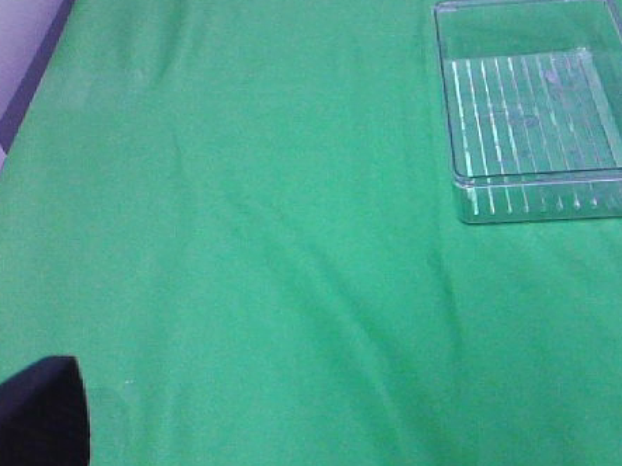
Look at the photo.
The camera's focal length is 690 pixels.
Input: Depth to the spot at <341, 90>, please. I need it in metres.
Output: Roughly 0.550m
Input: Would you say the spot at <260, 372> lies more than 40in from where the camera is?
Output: No
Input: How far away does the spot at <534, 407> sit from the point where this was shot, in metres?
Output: Roughly 0.368m
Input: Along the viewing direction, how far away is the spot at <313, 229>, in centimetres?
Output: Roughly 46.4cm
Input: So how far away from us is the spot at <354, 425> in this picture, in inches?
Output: Roughly 14.8in
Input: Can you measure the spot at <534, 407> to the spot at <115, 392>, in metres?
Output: Roughly 0.234m
